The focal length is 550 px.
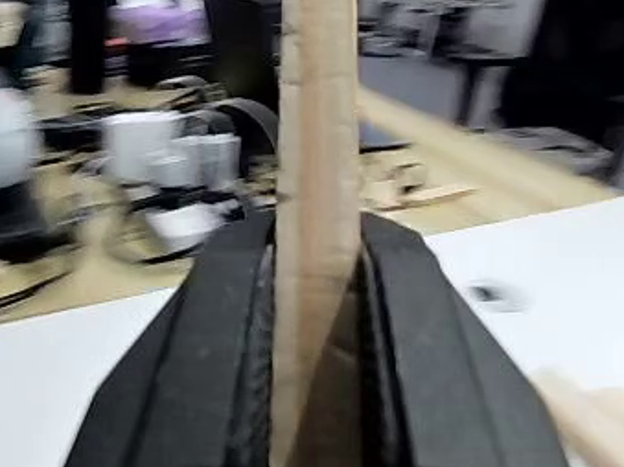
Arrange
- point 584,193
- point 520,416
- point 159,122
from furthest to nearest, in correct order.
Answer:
point 584,193 > point 159,122 > point 520,416

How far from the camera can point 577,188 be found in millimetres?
909

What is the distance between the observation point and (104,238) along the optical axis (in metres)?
0.573

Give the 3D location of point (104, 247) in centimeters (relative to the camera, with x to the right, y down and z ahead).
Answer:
(-20.9, 1.3, 56.2)

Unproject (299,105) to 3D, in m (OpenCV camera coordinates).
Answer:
(-0.002, -0.020, 0.084)

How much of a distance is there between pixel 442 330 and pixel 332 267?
19 millimetres

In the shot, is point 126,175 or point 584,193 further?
point 584,193

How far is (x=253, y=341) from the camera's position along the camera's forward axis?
0.065 m

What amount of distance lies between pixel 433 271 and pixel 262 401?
0.028 m

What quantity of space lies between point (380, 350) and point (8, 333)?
1.399 ft

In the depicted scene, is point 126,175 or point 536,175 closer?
point 126,175

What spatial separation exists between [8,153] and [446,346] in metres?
0.559

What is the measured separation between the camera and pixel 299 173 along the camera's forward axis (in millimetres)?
81

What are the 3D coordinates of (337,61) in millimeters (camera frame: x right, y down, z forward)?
(4, -27, 86)

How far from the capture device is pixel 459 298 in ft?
0.229

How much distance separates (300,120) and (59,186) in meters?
0.664

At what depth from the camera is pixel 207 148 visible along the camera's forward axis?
614mm

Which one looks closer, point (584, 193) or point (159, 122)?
point (159, 122)

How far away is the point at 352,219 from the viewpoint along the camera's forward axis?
0.261ft

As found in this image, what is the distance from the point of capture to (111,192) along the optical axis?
66.9cm

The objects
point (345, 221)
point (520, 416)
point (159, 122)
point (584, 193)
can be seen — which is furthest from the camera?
point (584, 193)

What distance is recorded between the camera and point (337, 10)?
87 mm

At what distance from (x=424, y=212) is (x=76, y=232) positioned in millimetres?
432
